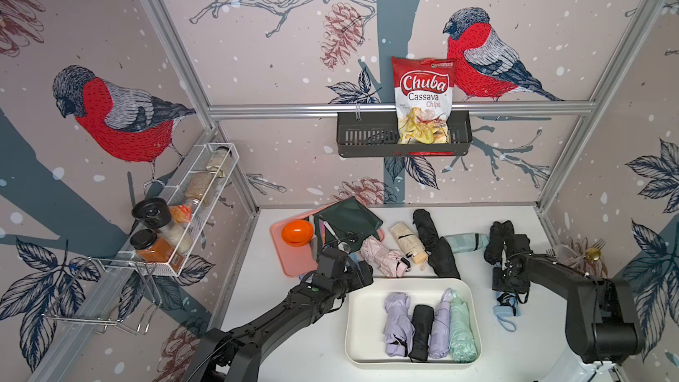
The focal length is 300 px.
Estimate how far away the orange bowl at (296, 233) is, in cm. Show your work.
Real span ~ 10.8 cm
Edges: (281, 233), (312, 233)
Span in pixels = 312 - 281 = 31 px
Distance from the camera = focal length * real span / span in pixels = 300 * 10.8 / 31 = 104.5 cm
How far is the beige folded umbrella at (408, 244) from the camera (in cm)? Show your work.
Real span ~ 18.3 cm
Edges: (393, 224), (424, 263)
Span in pixels = sqrt((424 - 393)**2 + (263 - 224)**2) = 50 px
Distance from the camera = focal length * real span / span in pixels = 300 * 18.3 / 50 = 109.8 cm
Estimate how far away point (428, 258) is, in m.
1.040
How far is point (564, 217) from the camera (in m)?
1.146
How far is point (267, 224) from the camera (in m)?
1.183
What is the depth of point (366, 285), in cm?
81.0
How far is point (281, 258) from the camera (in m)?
1.071
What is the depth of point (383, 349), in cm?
86.1
